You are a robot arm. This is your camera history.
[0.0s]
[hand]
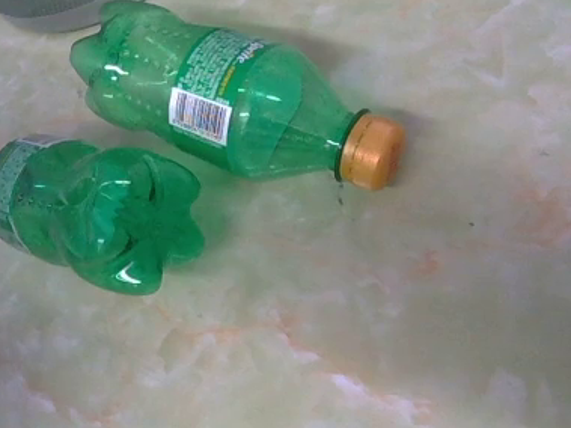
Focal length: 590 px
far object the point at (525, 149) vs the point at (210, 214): the point at (210, 214)
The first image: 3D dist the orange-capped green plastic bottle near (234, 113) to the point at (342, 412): 12.7 cm
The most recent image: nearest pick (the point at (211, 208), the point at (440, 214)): the point at (440, 214)
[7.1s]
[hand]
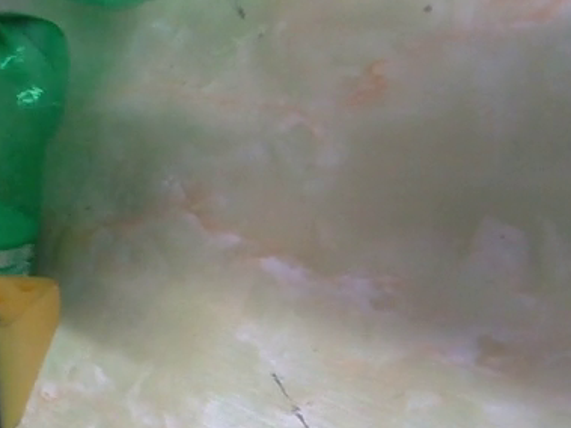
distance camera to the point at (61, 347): 20.0 cm
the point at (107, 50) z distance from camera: 20.5 cm
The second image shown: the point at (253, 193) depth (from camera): 17.6 cm
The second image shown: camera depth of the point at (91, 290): 19.7 cm
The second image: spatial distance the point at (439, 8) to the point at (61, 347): 16.1 cm
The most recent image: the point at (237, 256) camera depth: 17.5 cm
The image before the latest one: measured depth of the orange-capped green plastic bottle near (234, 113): 24.0 cm
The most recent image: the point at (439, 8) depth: 15.9 cm
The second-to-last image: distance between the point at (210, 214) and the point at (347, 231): 7.1 cm
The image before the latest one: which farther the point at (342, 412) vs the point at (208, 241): the point at (208, 241)
